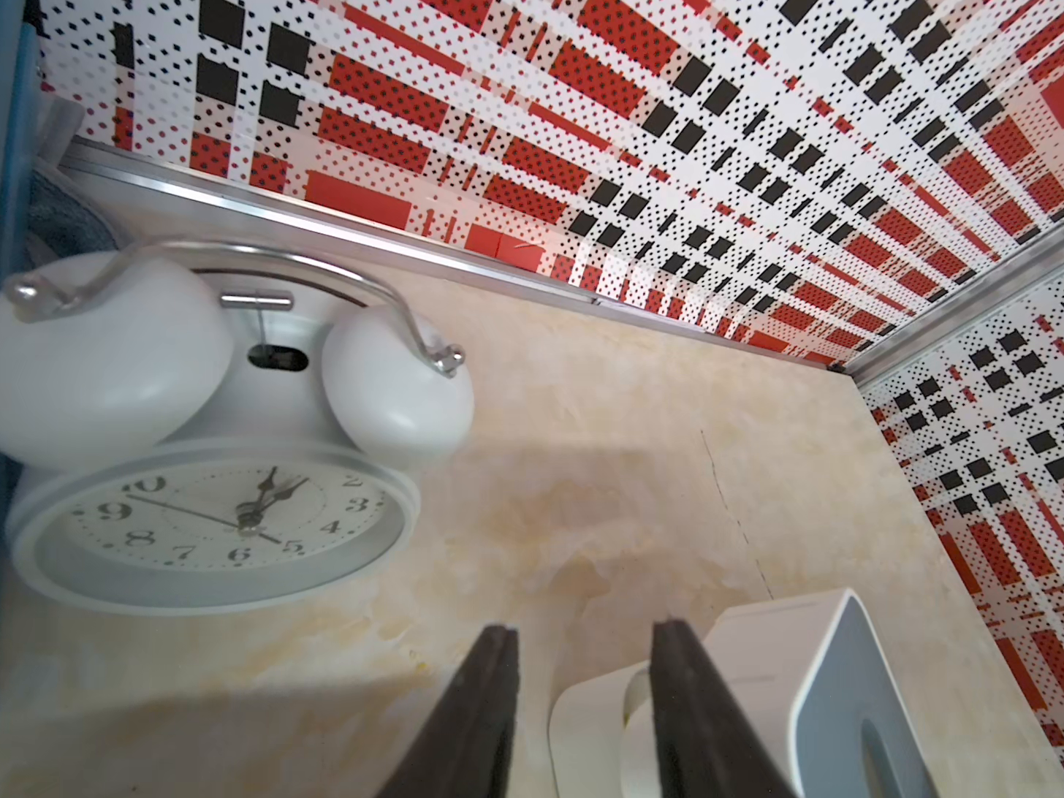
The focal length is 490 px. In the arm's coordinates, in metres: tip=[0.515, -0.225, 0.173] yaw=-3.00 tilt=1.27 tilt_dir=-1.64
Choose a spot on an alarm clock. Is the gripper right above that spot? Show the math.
Alarm clock: at (213, 518)
Spot straight below the gripper: (361, 756)
Gap right in the image ~ -0.075 m
Gap up in the image ~ 0.043 m
Image right, in the arm's axes = (cos(yaw), sin(yaw)) = (cos(-3.00), sin(-3.00)) = (-0.990, -0.141)
Image up, in the arm's axes = (-sin(yaw), cos(yaw)) = (0.141, -0.990)
Move = gap right * image right + gap up * image up = -0.075 * (-0.990, -0.141) + 0.043 * (0.141, -0.990) = (0.080, -0.032) m
New position = tip + move = (0.515, -0.225) + (0.080, -0.032) = (0.595, -0.257) m
Distance to move = sqrt(0.080**2 + (-0.032)**2) = 0.086 m
Lined up (within 0.02 m)? 0.086 >= 0.02, so no
